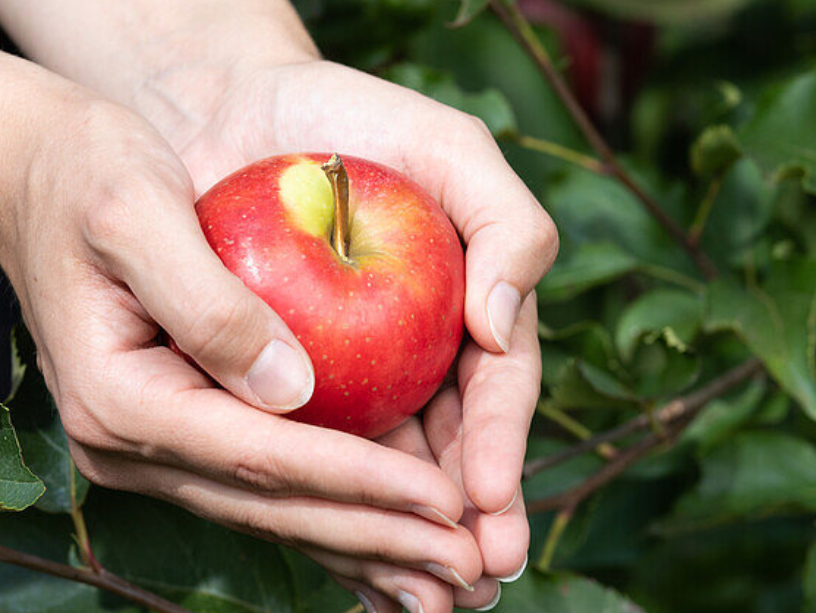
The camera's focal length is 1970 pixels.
Question: What length does the red apple at <346, 279> have (centimeters)? Reply in plain English.
Answer: In real life, the red apple at <346, 279> is about 7.3 cm long.

Question: Please tell me the depth of the red apple at <346, 279> as seen from the camera. Report lengths in centimeters. Reply in plain English.
Answer: The range from the camera to the red apple at <346, 279> is 49.5 cm.

Question: From where this photo was taken, how far away is the twig at <84, 575> (centimeters)? Reply in plain English.
Answer: The distance between the lens and the twig at <84, 575> is 48.9 cm.

